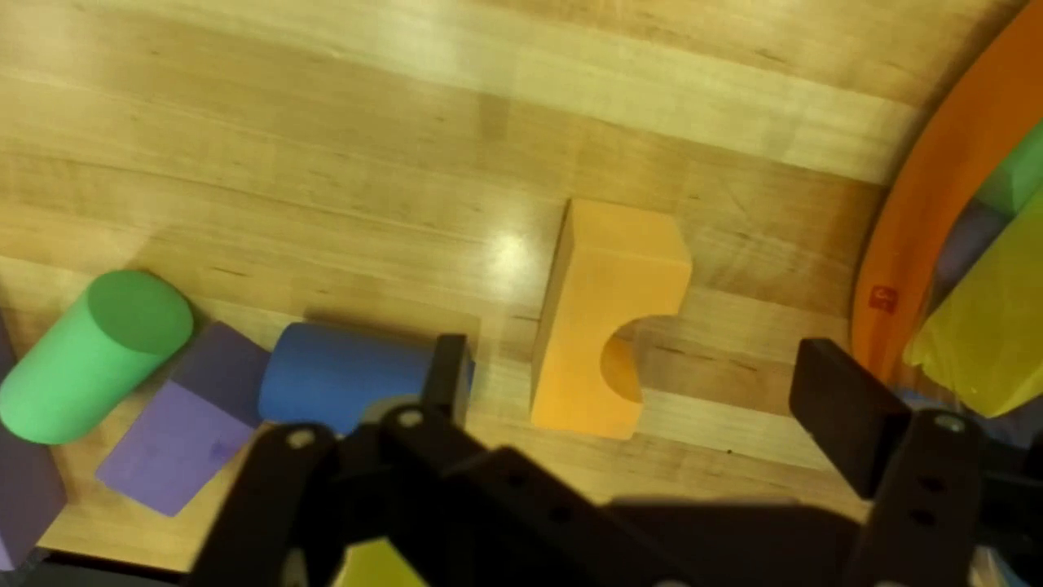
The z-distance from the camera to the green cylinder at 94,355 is 21.0 centimetres.
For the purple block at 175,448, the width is 3.7 centimetres.
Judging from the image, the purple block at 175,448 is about 8.1 centimetres long.
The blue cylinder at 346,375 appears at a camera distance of 21.6 centimetres.
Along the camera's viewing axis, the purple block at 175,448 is 23.3 centimetres out.
